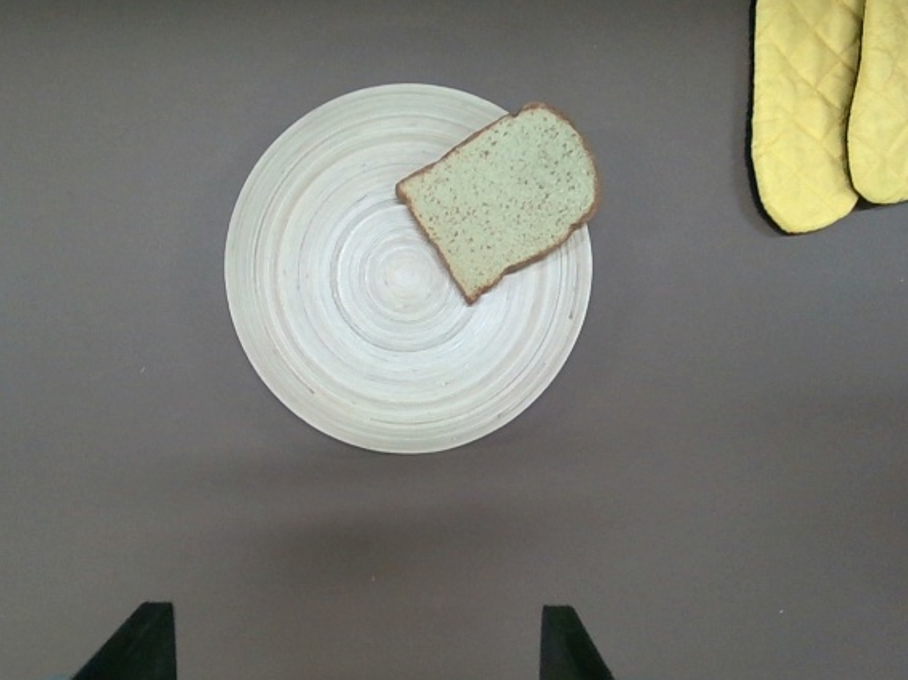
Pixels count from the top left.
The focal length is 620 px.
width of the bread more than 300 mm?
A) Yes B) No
B
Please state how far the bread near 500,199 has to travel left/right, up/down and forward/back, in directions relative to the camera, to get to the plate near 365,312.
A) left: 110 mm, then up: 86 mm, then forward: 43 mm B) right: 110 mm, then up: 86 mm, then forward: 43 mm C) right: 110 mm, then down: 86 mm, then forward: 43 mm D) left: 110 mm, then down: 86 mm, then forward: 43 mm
D
